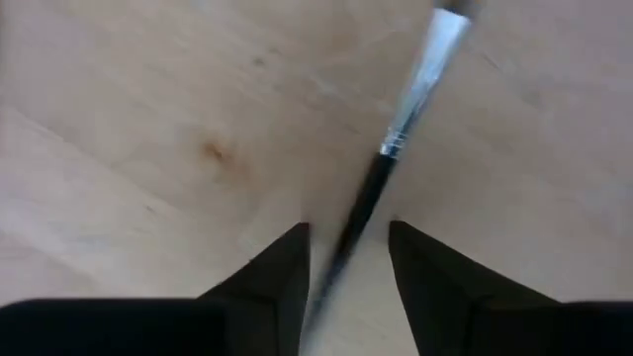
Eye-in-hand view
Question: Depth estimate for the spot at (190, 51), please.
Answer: 8.9 centimetres

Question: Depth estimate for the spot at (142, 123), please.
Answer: 9.7 centimetres

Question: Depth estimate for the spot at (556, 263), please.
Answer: 10.3 centimetres

